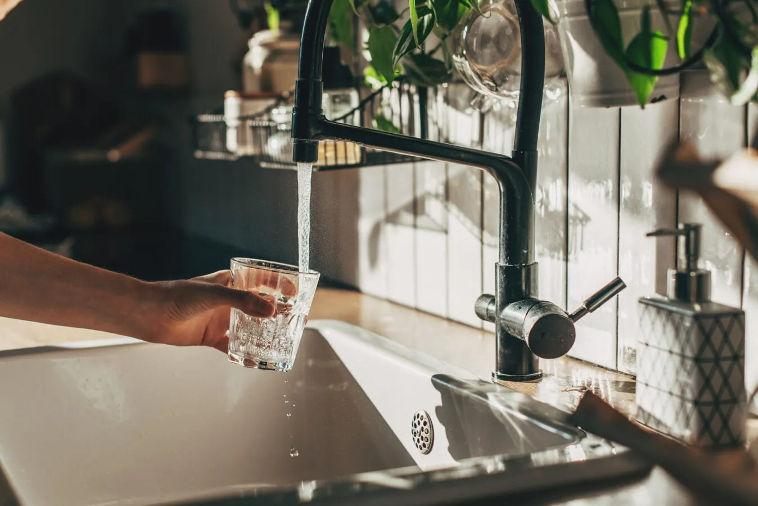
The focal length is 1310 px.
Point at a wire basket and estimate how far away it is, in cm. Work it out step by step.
Pixel: (331, 154)
Endpoints: (195, 147), (424, 120)
Size in the image = √((424 − 195)² + (147 − 120)²) = 231 px
Real size ≈ 28.1 cm
Distance = focal length × real size ÷ size in the image = 1310 × 28.1 ÷ 231 = 159.4 cm
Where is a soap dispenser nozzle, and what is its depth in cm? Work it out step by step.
Pixel: (686, 265)
Endpoints: (680, 224), (693, 301)
Size in the image = √((693 − 680)² + (301 − 224)²) = 78 px
Real size ≈ 6.0 cm
Distance = focal length × real size ÷ size in the image = 1310 × 6.0 ÷ 78 = 100.8 cm
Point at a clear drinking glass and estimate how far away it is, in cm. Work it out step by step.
Pixel: (276, 327)
Endpoints: (260, 368), (280, 263)
Size in the image = √((280 − 260)² + (368 − 263)²) = 107 px
Real size ≈ 9.6 cm
Distance = focal length × real size ÷ size in the image = 1310 × 9.6 ÷ 107 = 117.5 cm
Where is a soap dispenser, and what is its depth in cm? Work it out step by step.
Pixel: (691, 355)
Endpoints: (679, 225), (702, 446)
Size in the image = √((702 − 679)² + (446 − 225)²) = 222 px
Real size ≈ 16.7 cm
Distance = focal length × real size ÷ size in the image = 1310 × 16.7 ÷ 222 = 98.5 cm
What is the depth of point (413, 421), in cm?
121.4
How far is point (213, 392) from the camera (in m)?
1.32
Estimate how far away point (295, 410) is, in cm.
134.3
